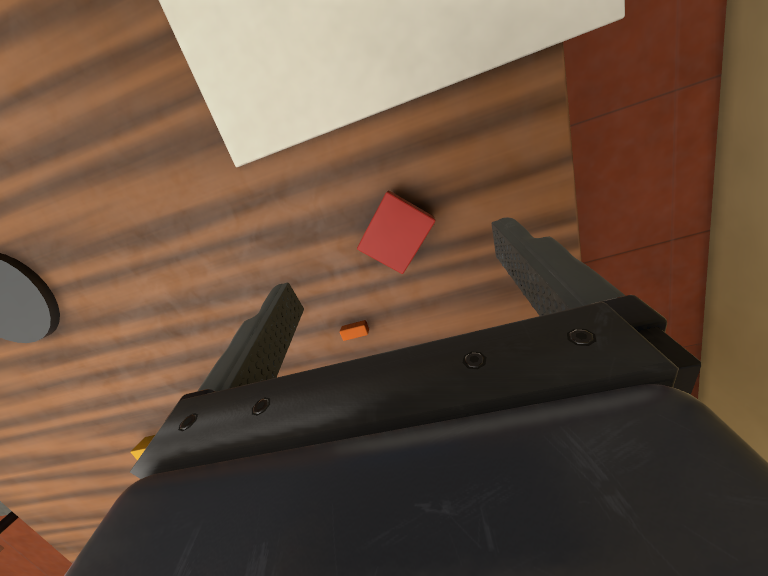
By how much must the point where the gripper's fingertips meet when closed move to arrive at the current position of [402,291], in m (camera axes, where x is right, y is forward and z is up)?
(0.021, 0.212, -0.015)

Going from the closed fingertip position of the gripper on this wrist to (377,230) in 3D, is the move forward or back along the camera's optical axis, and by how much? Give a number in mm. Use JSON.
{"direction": "forward", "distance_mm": 154}

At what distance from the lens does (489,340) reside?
63 mm

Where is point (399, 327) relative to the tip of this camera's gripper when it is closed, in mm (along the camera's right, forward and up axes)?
(18, 232, -63)

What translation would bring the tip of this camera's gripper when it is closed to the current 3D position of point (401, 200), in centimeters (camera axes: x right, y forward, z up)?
(1.5, 14.2, 8.0)

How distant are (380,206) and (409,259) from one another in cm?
6.5

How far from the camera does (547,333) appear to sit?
2.34 inches

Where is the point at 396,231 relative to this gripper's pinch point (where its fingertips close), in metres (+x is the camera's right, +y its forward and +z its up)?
(0.011, 0.153, 0.050)

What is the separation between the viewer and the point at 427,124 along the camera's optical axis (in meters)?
0.298

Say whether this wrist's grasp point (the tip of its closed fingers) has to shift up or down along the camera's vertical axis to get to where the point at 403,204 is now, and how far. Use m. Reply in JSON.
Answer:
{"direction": "up", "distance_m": 0.076}

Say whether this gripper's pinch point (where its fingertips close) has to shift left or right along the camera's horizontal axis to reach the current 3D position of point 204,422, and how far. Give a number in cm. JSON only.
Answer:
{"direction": "left", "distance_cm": 4.6}

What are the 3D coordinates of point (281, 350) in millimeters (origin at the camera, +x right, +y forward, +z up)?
(-48, 135, -29)

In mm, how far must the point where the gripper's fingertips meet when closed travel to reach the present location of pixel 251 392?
97

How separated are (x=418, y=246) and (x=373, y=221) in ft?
0.182

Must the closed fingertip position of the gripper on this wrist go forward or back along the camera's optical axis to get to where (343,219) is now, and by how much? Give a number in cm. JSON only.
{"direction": "forward", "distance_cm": 18.4}

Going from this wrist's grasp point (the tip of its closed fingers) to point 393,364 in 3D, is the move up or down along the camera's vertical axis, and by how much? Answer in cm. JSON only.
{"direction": "down", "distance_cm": 2.8}

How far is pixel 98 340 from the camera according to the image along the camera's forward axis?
42.9cm

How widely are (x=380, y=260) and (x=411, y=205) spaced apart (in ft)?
0.222

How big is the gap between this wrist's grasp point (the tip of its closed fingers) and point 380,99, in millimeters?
223

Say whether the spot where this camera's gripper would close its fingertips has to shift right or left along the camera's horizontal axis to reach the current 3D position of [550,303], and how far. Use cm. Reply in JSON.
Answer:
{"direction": "right", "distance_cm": 5.1}
